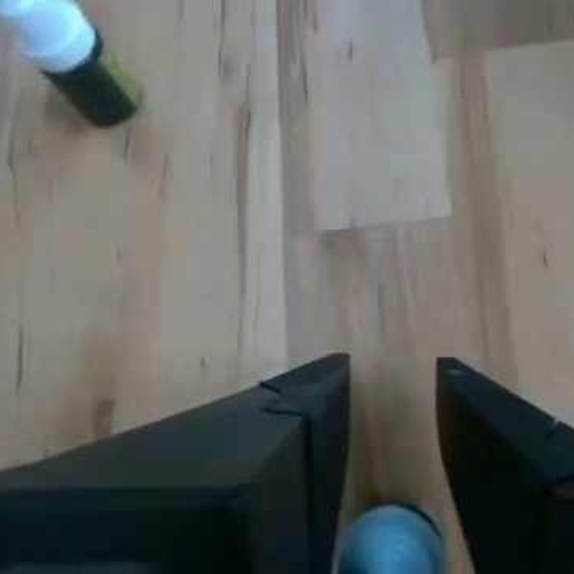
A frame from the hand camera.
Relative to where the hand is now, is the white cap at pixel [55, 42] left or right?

left

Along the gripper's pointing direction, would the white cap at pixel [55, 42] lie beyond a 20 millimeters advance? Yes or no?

yes

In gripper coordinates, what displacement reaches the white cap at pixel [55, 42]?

left: 83 millimeters, then up: 68 millimeters, then forward: 43 millimeters

